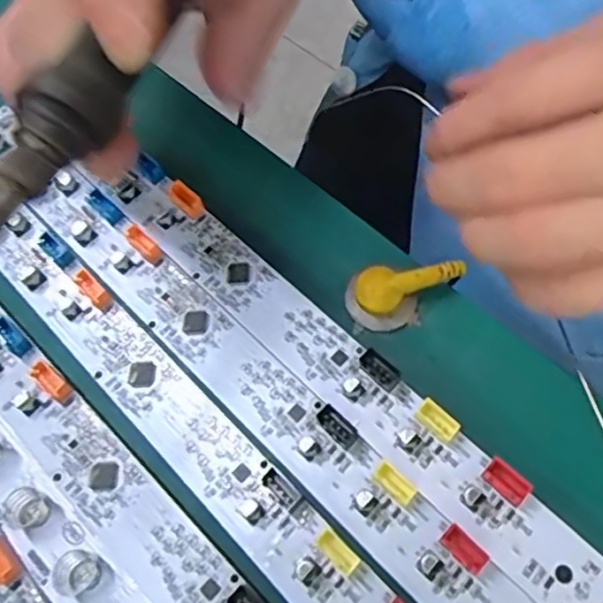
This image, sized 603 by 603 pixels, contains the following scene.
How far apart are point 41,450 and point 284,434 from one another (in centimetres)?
7.6

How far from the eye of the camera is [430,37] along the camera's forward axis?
308 millimetres

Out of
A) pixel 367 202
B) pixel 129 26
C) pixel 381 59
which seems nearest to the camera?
pixel 129 26

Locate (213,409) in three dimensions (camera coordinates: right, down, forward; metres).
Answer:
(-0.027, 0.033, 0.215)

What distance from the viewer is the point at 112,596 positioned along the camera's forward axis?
20.2 centimetres

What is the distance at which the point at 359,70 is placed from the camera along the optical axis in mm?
430

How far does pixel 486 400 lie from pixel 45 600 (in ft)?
0.465

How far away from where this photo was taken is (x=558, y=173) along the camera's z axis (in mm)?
176

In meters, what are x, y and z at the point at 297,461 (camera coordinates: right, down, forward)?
(-0.001, 0.047, 0.205)

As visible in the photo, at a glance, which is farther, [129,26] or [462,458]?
[462,458]

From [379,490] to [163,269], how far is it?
0.104 m

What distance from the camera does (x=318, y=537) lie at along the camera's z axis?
0.636 feet

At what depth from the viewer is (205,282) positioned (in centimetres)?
23.3

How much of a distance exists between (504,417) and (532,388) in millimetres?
14

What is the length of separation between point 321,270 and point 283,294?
0.034 meters

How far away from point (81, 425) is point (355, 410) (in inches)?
3.37

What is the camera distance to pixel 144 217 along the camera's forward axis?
0.245 m

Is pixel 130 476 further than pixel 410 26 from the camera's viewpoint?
No

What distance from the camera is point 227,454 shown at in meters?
0.209

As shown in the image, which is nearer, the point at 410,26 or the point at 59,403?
the point at 59,403

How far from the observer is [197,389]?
0.218 metres

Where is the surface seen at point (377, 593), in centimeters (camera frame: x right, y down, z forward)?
(2.1, 7.8, 18.7)

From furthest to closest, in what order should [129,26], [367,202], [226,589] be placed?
[367,202]
[226,589]
[129,26]
